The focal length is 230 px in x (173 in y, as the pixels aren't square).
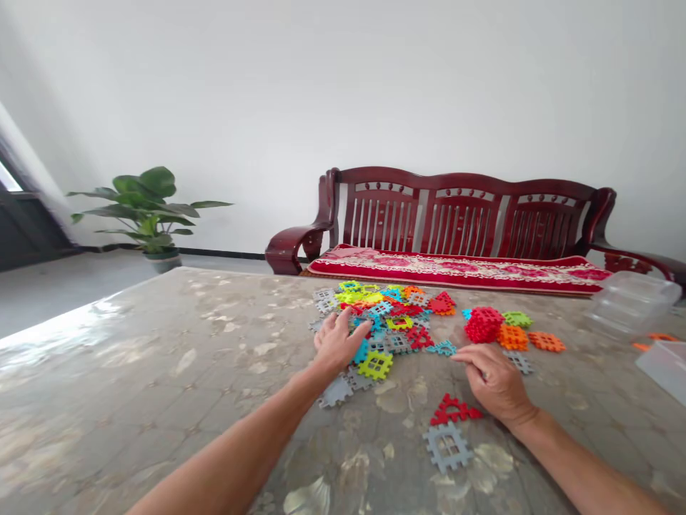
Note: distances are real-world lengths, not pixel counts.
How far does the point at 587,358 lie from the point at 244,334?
0.693 metres

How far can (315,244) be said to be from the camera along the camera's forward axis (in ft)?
4.317

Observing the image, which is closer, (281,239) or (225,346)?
(225,346)

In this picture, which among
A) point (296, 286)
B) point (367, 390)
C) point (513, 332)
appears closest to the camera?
point (367, 390)

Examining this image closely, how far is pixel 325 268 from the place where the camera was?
1.083 meters

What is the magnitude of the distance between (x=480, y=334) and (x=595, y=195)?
4.914ft

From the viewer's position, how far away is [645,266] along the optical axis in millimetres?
746

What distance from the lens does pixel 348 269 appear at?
3.446 ft

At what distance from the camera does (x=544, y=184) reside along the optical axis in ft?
3.484

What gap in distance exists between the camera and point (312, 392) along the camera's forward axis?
0.304 metres

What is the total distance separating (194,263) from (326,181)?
129.2cm

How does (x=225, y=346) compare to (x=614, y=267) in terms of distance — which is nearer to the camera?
(x=225, y=346)

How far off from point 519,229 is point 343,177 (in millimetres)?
1156

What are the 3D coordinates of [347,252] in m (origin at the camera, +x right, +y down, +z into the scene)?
(0.031, -0.038, 1.326)

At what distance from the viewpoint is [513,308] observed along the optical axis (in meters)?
0.525

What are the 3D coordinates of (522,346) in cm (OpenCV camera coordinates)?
(35.7, 24.3, 38.7)

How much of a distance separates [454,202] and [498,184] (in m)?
0.283

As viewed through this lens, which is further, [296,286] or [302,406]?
[296,286]

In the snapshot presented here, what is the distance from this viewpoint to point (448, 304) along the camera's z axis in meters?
0.537

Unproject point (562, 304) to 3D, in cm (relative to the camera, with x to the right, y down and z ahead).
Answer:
(62.6, 18.6, 52.2)

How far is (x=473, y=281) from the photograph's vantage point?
87.5 cm

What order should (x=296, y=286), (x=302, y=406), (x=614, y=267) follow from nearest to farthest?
(x=302, y=406), (x=296, y=286), (x=614, y=267)

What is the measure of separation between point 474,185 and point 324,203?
908 mm
